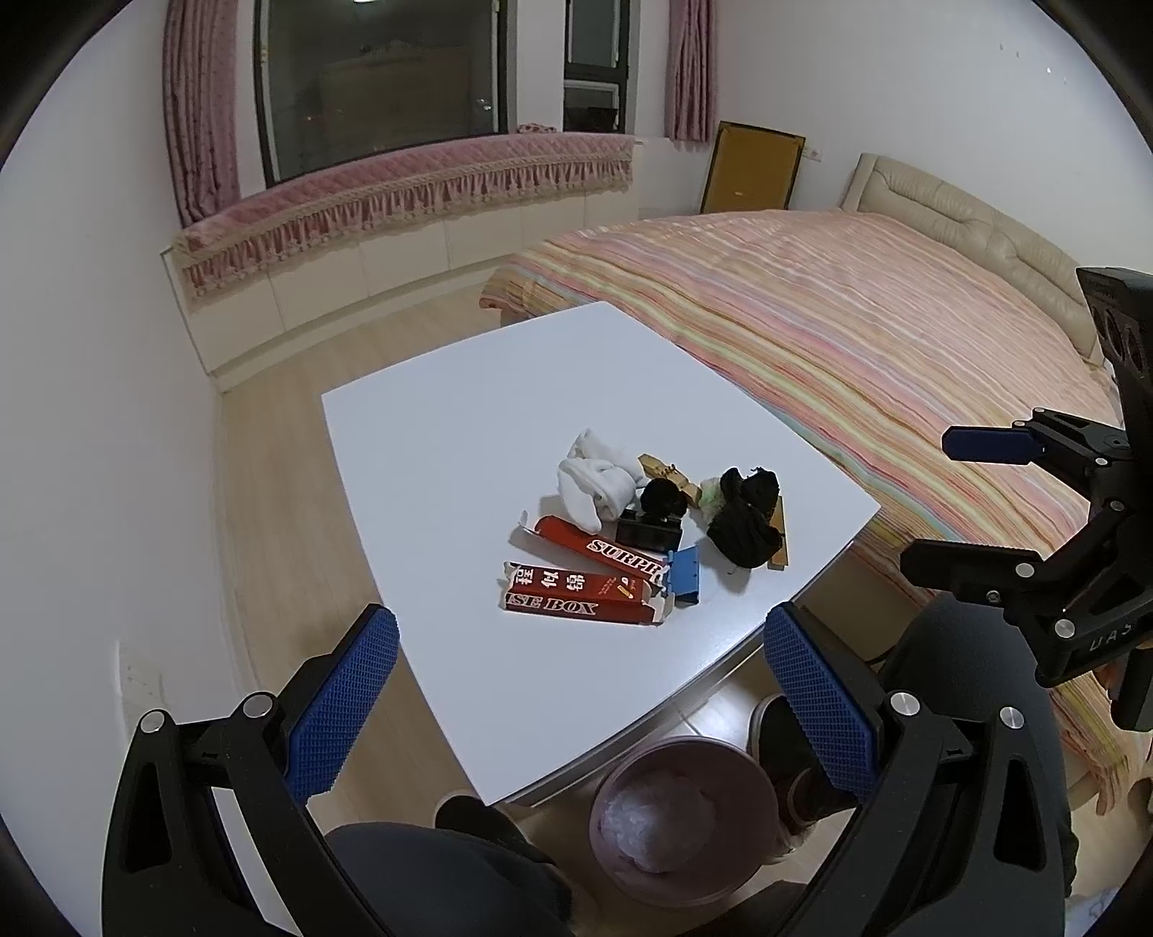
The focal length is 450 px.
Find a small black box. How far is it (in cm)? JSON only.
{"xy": [649, 534], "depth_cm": 27.3}
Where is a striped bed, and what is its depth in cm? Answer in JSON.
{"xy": [829, 325], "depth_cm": 66.8}
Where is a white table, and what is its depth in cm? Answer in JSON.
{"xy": [447, 447], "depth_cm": 33.4}
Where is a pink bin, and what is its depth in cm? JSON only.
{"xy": [685, 819], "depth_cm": 50.4}
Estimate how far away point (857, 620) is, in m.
0.573
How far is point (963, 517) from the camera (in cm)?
40.3
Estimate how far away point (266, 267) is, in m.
1.054
